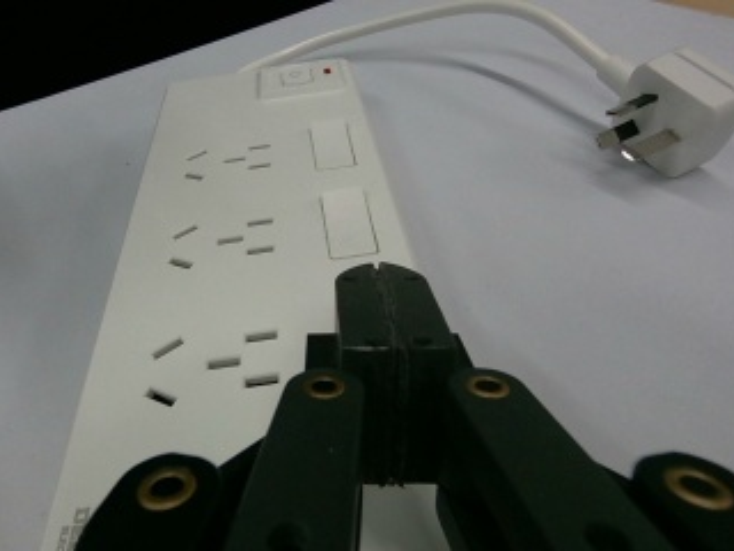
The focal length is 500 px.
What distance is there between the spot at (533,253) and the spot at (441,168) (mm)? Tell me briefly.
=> I get 58 millimetres.
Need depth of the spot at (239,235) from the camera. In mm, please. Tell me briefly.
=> Depth: 148 millimetres.
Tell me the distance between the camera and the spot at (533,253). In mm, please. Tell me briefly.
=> It's about 170 millimetres away.
